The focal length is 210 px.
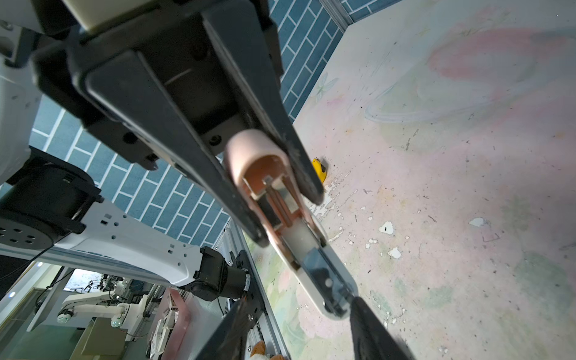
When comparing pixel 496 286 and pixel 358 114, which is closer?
pixel 496 286

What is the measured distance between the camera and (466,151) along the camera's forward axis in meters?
0.25

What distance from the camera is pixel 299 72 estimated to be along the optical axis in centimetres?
72.3

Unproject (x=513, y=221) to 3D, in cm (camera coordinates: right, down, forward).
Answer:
(22.2, 3.8, 19.3)

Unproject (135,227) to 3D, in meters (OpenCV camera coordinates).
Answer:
(-0.238, 0.071, 0.330)

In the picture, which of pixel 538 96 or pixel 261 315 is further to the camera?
pixel 261 315

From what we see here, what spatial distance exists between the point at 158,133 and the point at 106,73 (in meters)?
0.02

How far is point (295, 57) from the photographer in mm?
704

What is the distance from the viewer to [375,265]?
280 millimetres

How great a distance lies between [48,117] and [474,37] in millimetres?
873

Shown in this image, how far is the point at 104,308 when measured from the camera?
105.0cm

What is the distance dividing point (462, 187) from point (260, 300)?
1.307ft

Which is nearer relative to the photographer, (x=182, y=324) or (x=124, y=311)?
(x=182, y=324)

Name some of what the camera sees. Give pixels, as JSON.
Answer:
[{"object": "stapler", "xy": [251, 147]}]

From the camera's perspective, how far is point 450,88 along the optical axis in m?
0.31

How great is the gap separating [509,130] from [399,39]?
318mm

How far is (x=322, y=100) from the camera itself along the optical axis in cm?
60.5

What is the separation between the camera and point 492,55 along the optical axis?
0.28 m
